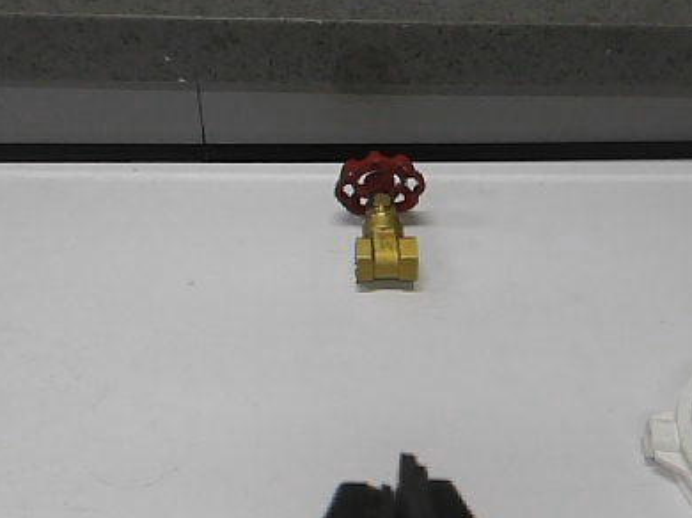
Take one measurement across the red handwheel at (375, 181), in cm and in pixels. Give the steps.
Real size ≈ 5.1 cm
Opposite edges: (335, 185), (423, 178)
Apparent size = sqrt((423 - 335)^2 + (185 - 178)^2) = 88 px
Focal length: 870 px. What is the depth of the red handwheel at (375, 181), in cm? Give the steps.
Distance from the camera = focal length * real size / apparent size = 870 * 5.1 / 88 = 50.4 cm
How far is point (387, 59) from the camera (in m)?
0.52
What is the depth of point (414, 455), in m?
0.40
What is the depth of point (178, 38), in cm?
49.5
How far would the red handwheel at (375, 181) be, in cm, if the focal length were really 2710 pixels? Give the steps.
Distance from the camera = focal length * real size / apparent size = 2710 * 5.1 / 88 = 157.1 cm
